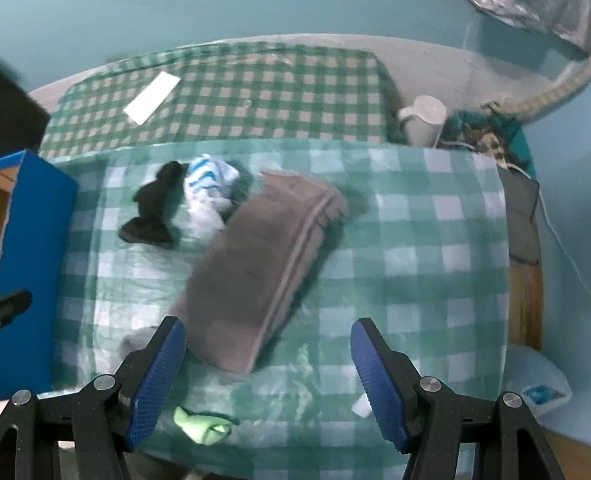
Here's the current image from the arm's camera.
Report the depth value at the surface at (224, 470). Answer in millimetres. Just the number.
253
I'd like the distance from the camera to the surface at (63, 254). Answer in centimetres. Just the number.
32.5
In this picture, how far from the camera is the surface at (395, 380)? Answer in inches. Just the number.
3.1
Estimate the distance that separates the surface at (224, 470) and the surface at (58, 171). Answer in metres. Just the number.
0.422
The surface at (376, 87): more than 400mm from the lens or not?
Yep
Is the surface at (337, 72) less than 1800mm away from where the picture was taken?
Yep
